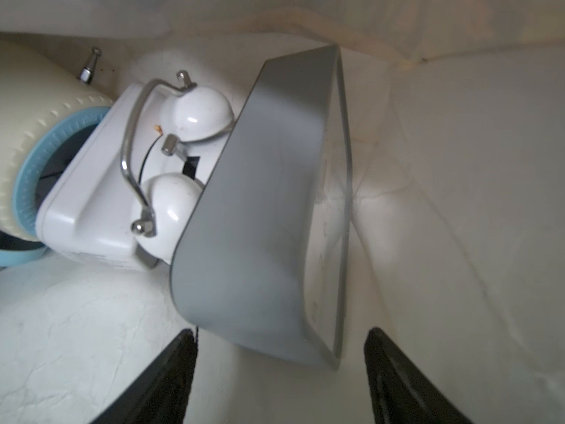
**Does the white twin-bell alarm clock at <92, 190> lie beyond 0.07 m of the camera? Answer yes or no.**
Yes.

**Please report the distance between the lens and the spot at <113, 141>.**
~0.105 m.

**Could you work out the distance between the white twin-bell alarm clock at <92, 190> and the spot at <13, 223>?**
~0.037 m.

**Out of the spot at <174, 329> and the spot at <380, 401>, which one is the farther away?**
The spot at <174, 329>.

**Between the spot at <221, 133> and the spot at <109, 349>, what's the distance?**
~0.116 m.

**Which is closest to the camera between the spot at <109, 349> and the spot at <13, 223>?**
The spot at <13, 223>.

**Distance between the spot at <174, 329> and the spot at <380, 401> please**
~0.106 m.

